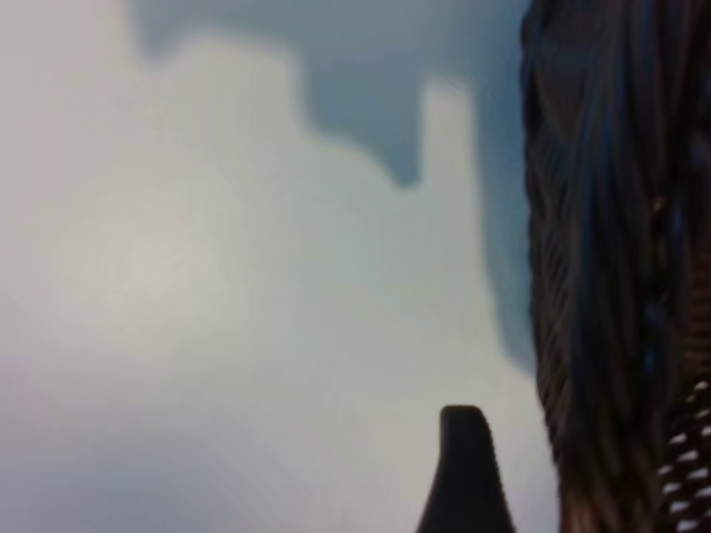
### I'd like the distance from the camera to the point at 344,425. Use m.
0.211 metres

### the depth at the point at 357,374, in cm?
20.2 centimetres

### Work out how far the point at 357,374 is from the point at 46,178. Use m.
0.114 metres

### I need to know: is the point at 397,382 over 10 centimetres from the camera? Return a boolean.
true

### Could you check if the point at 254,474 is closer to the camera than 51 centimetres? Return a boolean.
true

